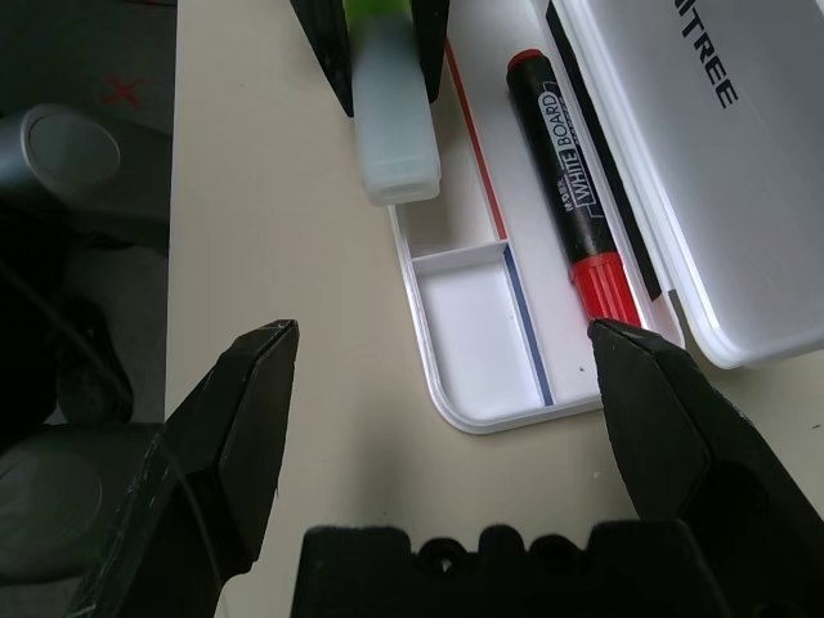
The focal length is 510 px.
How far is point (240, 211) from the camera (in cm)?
21.2
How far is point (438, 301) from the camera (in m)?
0.191
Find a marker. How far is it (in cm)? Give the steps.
Pixel: (596, 267)
Edge pixels: (547, 199), (594, 184)
Size in the image = sqrt((594 - 547)^2 + (199 - 184)^2) = 49 px
Actual size: about 1.7 cm
Distance from the camera = focal length * actual size / size in the image = 510 * 1.7 / 49 = 17.7 cm
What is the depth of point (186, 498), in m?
0.074
